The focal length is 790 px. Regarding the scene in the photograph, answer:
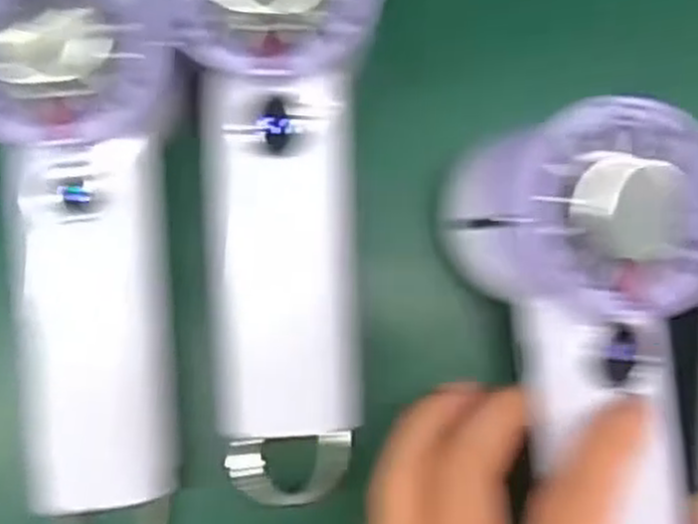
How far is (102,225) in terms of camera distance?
26.0cm

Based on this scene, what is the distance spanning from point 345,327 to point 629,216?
98 mm

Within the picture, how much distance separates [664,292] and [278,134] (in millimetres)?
129

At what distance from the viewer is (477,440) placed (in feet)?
0.835

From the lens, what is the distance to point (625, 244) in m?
0.233

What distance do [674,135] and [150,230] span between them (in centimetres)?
16.9

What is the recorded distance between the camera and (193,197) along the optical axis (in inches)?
10.43

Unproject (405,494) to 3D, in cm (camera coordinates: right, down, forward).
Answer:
(1.7, 7.1, 25.1)

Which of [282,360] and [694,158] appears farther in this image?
[282,360]

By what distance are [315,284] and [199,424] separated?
0.199ft

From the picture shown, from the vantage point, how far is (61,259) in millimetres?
256

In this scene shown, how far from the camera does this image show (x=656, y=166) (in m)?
0.228

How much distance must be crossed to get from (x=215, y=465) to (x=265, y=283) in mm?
63

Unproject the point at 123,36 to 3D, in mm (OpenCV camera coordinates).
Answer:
(-69, -69, 237)

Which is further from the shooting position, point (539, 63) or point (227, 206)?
point (539, 63)

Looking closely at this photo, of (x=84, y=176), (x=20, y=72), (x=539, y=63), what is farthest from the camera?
(x=539, y=63)

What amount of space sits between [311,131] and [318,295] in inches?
2.16

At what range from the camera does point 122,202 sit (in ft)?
0.859

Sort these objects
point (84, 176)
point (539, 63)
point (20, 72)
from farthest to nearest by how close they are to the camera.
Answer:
point (539, 63) > point (84, 176) > point (20, 72)

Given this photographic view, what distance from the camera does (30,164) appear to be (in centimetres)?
24.9

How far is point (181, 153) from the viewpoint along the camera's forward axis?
264 millimetres

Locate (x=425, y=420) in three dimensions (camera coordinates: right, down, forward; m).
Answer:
(0.025, 0.052, 0.266)
